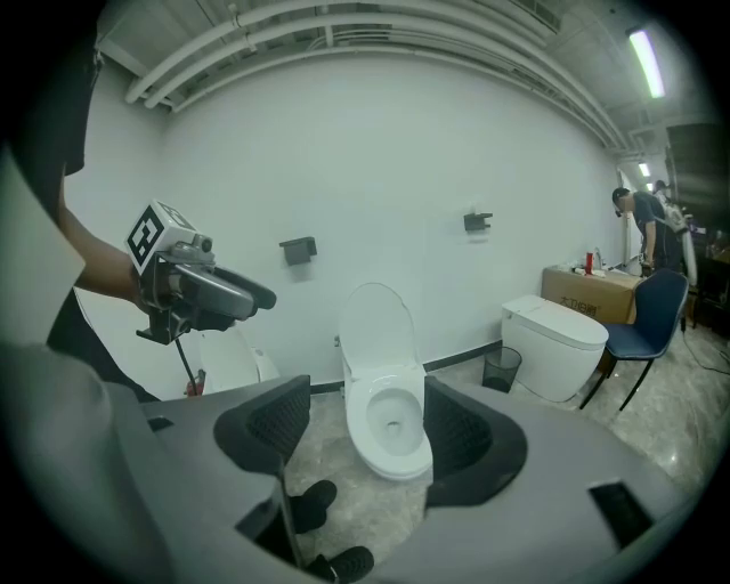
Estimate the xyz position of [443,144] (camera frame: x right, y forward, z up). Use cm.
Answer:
(50.0, 86.5, 96.7)

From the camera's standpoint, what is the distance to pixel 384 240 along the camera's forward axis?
993 mm

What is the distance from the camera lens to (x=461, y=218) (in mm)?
990

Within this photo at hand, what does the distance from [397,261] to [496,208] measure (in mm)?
848

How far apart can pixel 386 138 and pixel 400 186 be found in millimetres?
328

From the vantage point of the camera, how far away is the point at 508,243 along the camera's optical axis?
3.452 feet

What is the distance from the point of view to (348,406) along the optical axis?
59.6cm

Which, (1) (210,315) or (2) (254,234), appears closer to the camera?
(1) (210,315)

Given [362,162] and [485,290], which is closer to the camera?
[362,162]

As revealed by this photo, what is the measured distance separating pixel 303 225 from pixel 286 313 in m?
0.56

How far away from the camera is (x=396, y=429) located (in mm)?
719

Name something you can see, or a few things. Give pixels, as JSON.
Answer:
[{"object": "toilet seat", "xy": [392, 461]}]

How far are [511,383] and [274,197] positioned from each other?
71.81 inches

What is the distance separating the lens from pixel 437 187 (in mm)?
935

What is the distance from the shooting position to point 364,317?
0.79m

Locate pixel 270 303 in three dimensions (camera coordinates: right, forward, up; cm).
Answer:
(-12.9, 21.6, -1.5)

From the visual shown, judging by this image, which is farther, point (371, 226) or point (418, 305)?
point (418, 305)

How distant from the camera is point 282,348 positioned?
1103mm
